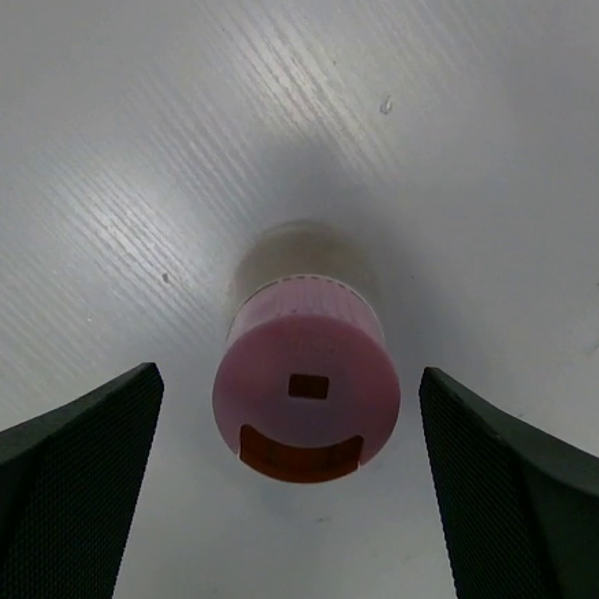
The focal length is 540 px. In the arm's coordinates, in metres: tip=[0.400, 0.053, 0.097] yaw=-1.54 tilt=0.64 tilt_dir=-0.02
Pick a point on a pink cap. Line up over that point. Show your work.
Pink cap: pixel (308, 390)
Where the gripper would land: (287, 374)
Error right in the picture ≈ 0.005 m
Error up in the picture ≈ 0.004 m
Picture right, in the arm's axes = (cos(yaw), sin(yaw)) = (cos(-1.54), sin(-1.54)) = (0.031, -1.000)
Picture up, in the arm's axes = (-sin(yaw), cos(yaw)) = (1.000, 0.031)
Move = error right × picture right + error up × picture up = 0.005 × (0.031, -1.000) + 0.004 × (1.000, 0.031) = (0.004, -0.005) m
New position = tip + move = (0.400, 0.053) + (0.004, -0.005) = (0.404, 0.048) m
Distance to move = √(0.004² + (-0.005)²) = 0.006 m
Lined up already (within 0.02 m)? 0.006 < 0.02, so yes
